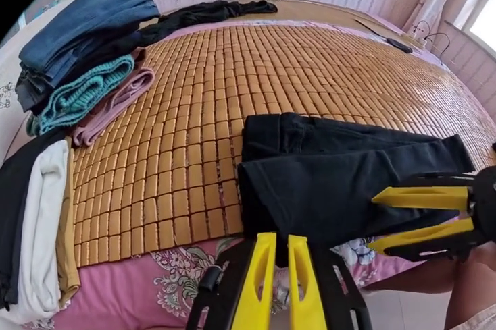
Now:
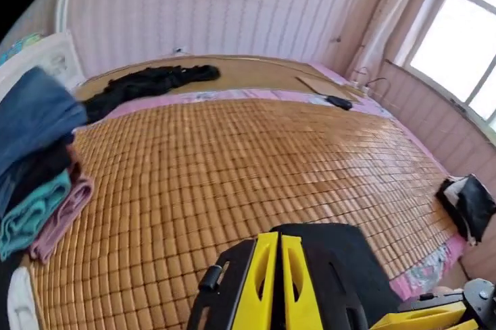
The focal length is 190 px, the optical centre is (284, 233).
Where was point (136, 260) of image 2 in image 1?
[197, 122]
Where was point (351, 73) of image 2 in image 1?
[409, 27]
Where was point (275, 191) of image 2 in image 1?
[342, 90]
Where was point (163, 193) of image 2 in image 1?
[229, 78]
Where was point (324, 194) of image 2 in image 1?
[390, 103]
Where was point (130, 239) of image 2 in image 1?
[190, 113]
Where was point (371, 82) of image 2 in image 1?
[430, 36]
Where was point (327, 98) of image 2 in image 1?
[387, 40]
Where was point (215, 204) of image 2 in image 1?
[283, 88]
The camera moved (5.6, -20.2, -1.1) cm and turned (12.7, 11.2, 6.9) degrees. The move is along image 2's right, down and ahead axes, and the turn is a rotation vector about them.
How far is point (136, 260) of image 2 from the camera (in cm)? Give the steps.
In image 1: (197, 122)
Lens distortion: too large to triangulate
Depth by eye ≈ 36.5 cm
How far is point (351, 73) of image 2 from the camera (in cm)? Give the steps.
In image 1: (409, 27)
Lens distortion: too large to triangulate
Depth by eye ≈ 195.4 cm
